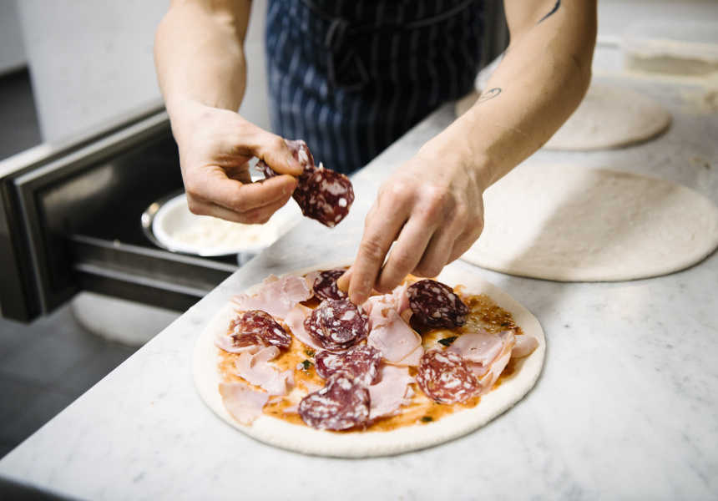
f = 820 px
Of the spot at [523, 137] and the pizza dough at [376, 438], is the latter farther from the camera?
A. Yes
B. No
B.
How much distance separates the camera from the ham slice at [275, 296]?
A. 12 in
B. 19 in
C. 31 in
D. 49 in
C.
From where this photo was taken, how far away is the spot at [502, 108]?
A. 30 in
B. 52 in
A.
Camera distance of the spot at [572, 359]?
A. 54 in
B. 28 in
B.
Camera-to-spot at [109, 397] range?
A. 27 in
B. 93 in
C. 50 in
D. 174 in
A.
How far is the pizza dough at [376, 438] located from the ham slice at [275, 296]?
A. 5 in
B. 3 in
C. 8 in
C.
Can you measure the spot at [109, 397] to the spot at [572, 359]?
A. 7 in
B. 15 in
B.
